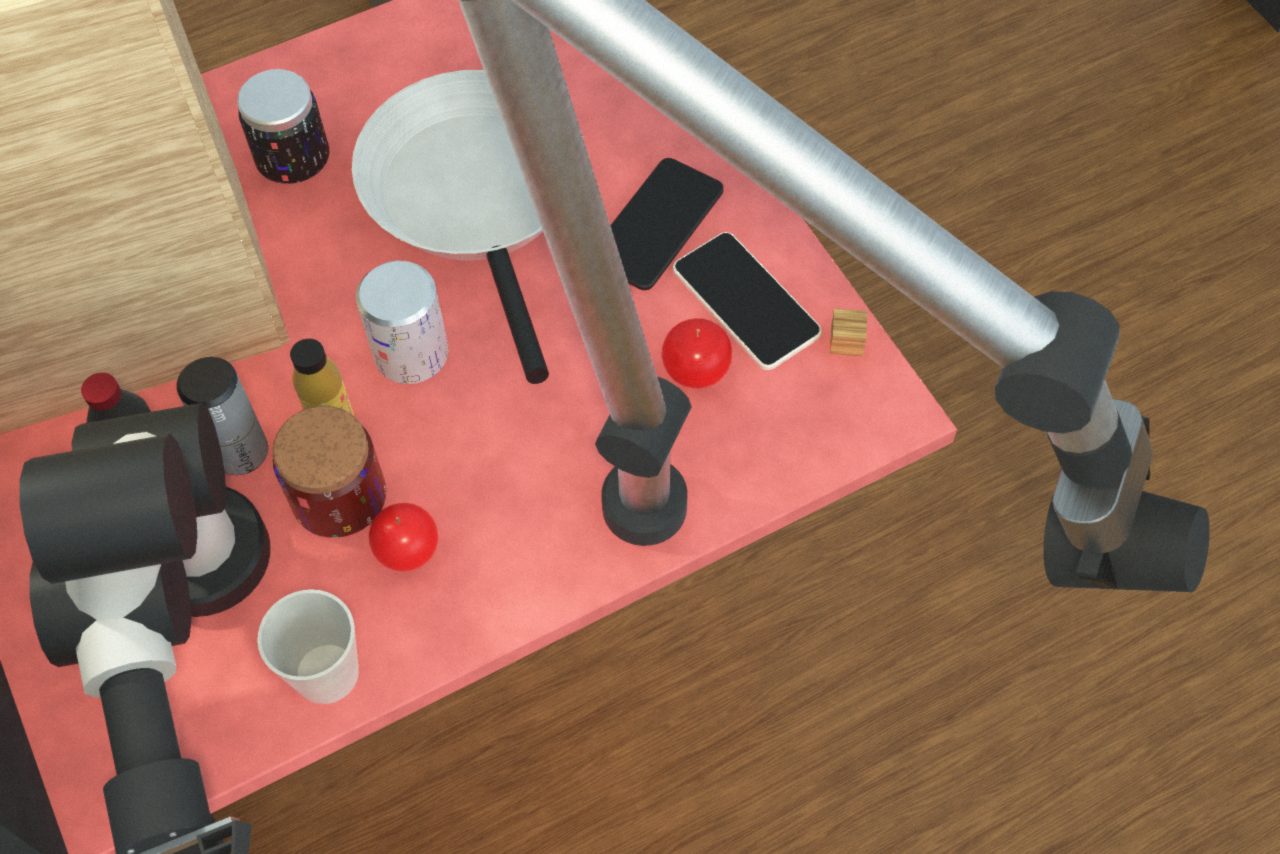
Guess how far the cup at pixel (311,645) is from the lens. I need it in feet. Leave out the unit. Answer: 4.5
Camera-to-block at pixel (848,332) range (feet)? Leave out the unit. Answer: 4.9
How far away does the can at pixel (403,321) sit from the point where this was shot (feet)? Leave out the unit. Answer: 4.6
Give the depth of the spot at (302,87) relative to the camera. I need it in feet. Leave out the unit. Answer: 5.1
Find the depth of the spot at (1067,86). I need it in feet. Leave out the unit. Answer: 9.5
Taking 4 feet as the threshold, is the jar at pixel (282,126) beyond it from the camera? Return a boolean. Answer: True
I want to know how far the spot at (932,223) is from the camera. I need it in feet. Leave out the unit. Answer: 3.0
